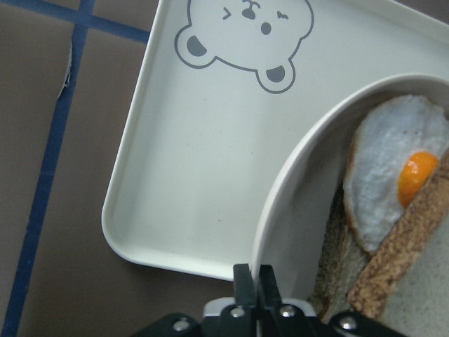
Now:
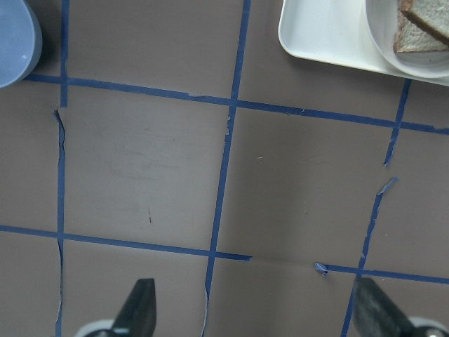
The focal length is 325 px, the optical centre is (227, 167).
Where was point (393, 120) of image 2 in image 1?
out of view
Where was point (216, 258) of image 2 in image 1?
out of view
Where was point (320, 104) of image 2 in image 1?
out of view
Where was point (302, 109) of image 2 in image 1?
out of view
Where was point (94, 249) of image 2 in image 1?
out of view
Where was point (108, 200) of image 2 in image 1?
out of view
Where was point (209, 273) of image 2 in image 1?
out of view
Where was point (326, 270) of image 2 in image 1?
out of view
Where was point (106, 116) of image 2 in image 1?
out of view
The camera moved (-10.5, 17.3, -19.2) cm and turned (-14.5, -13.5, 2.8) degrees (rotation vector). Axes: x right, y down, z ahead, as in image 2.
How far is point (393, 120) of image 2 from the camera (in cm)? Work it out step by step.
Same point in image 1: out of view, so can't triangulate
Estimated depth ≈ 47.0 cm
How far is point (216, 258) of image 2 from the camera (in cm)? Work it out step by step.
Same point in image 1: out of view, so can't triangulate
Estimated depth ≈ 52.2 cm
